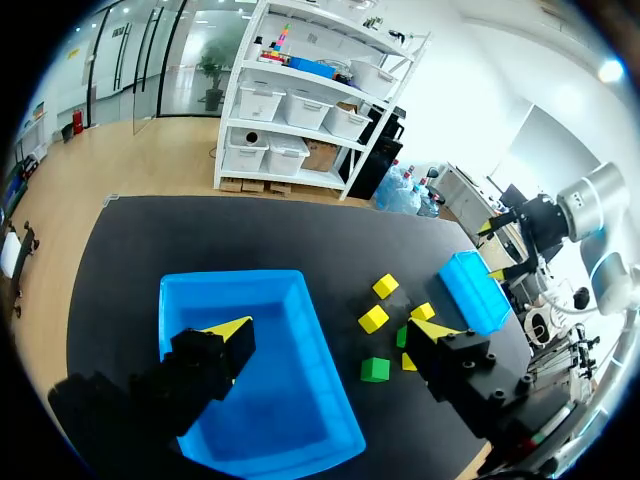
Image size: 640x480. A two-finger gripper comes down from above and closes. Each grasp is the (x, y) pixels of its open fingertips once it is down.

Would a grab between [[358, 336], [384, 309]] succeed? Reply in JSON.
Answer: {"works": true}

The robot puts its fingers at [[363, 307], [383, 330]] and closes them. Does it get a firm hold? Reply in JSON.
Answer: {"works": true}

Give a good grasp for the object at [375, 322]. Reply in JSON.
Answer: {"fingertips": [[361, 303], [383, 337]]}

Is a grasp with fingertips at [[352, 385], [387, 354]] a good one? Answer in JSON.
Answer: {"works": true}

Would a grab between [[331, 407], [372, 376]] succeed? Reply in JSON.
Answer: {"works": false, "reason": "finger_hits_object"}

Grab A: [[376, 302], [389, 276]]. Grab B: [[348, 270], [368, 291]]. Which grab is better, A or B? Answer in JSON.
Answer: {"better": "A", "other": "misses"}

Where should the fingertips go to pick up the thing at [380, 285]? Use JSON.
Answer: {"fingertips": [[373, 278], [392, 298]]}

